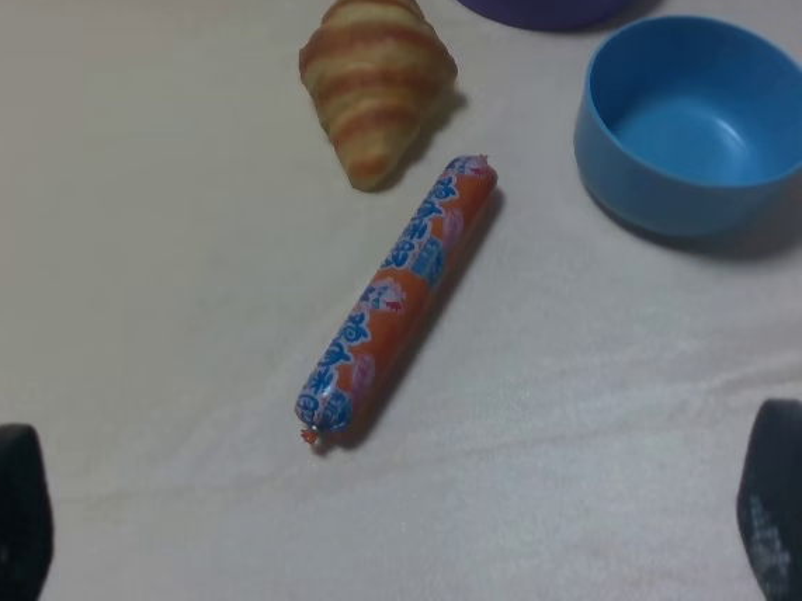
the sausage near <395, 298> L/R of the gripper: right
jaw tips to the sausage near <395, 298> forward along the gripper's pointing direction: 0.245 m
